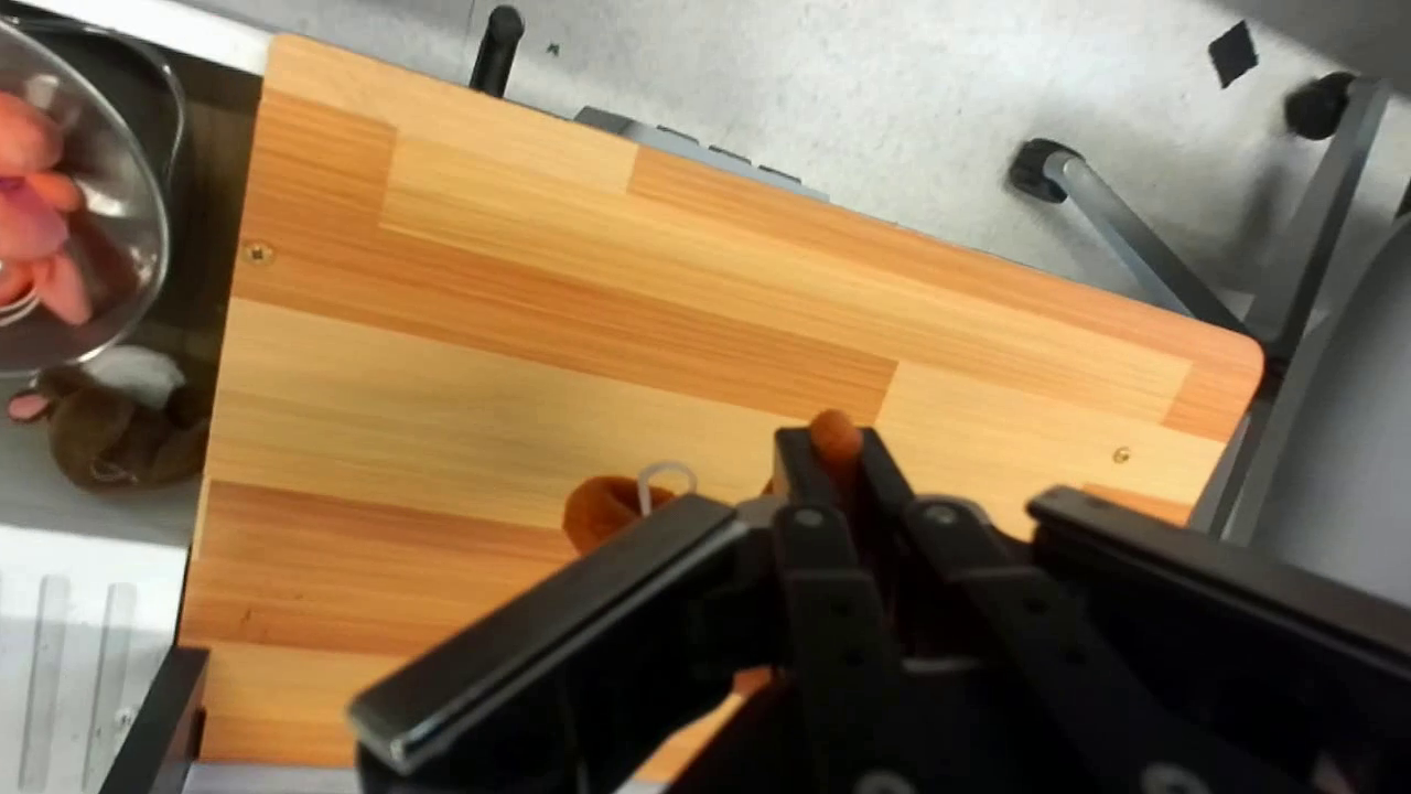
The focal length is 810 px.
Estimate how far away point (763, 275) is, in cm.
27.2
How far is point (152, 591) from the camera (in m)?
0.263
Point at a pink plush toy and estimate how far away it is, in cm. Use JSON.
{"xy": [41, 279], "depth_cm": 27.8}
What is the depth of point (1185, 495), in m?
0.348
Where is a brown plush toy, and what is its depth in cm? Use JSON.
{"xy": [125, 444], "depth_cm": 25.2}
